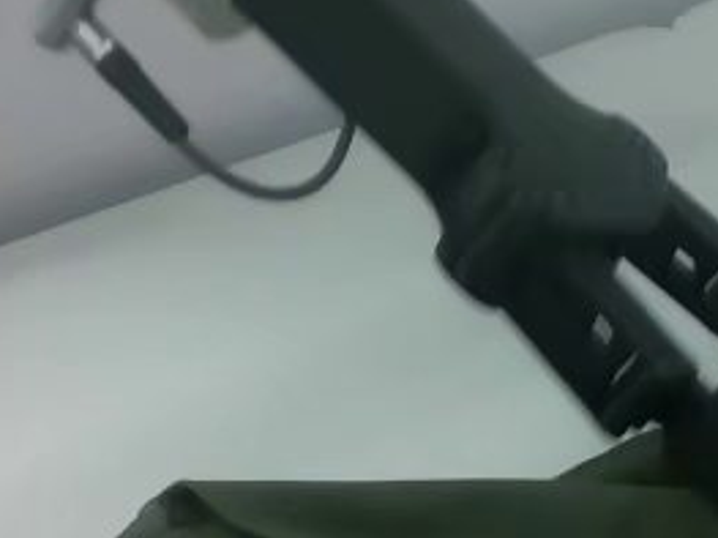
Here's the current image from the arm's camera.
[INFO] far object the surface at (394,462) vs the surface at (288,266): The surface at (288,266).
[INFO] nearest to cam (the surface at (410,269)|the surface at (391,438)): The surface at (391,438).
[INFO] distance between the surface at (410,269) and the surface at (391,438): 13.4cm.
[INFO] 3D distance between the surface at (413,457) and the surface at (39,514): 13.4cm.
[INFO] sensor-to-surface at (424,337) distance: 62.0cm.
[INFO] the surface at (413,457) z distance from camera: 54.3cm.
